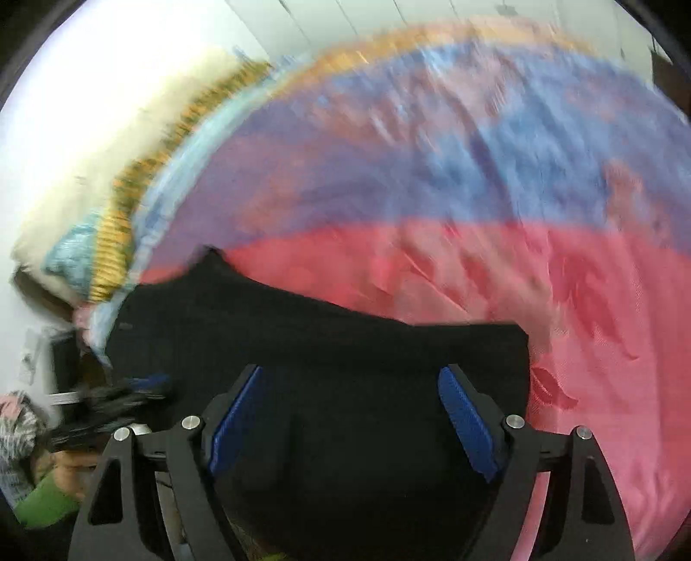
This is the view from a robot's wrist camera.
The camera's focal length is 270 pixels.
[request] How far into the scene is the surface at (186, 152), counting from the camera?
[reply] I'd estimate 68.5 centimetres.
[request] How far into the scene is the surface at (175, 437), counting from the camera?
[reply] I'd estimate 6.1 centimetres.
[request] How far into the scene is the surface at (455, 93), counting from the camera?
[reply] I'd estimate 28.9 centimetres.
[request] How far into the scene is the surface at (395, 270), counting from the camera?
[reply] I'd estimate 20.5 centimetres.
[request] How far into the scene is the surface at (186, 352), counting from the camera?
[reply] I'd estimate 25.6 centimetres.
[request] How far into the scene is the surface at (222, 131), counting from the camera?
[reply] I'd estimate 72.3 centimetres.
